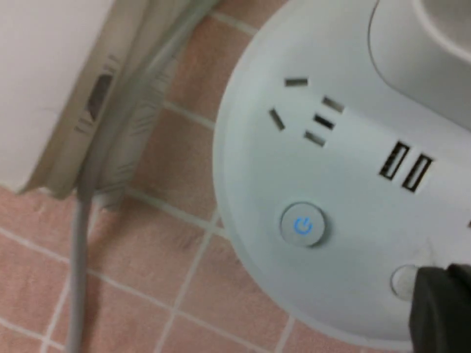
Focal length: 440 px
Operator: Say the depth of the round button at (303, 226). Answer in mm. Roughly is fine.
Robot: 151 mm, roughly.
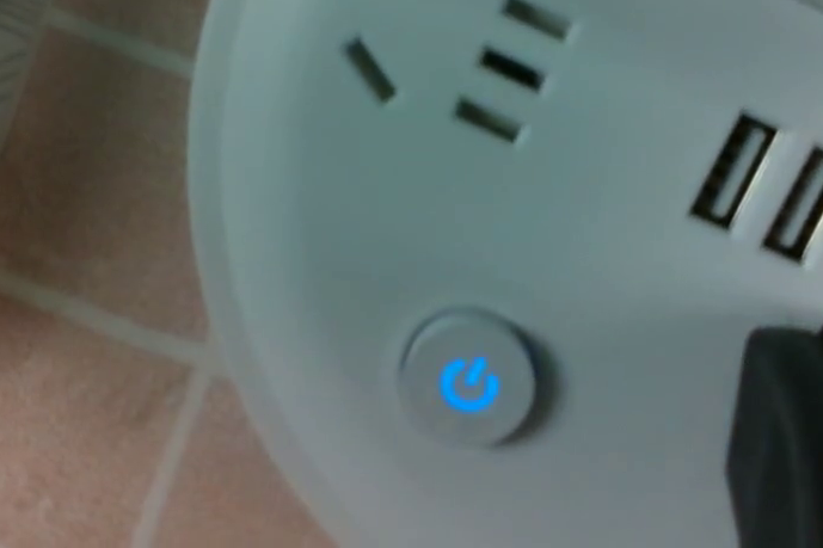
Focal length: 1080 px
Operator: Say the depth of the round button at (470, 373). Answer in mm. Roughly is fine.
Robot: 122 mm, roughly.
